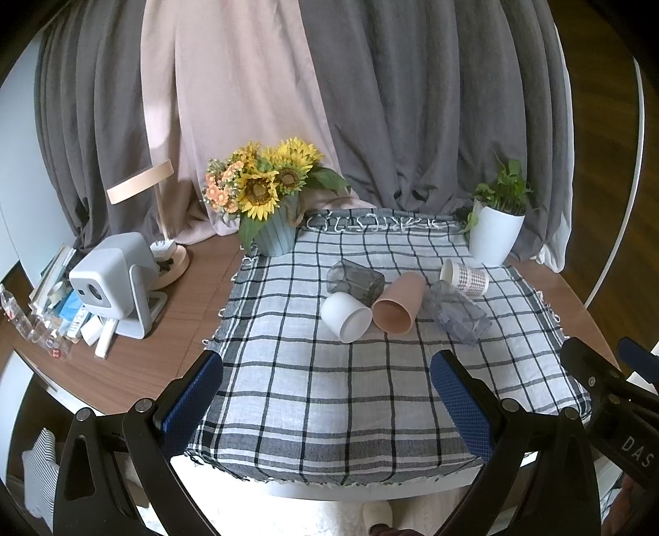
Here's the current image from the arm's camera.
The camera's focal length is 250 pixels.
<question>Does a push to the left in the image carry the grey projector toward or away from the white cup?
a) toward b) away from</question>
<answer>b) away from</answer>
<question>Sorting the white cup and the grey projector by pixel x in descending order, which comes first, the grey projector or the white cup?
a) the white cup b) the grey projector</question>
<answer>a) the white cup</answer>
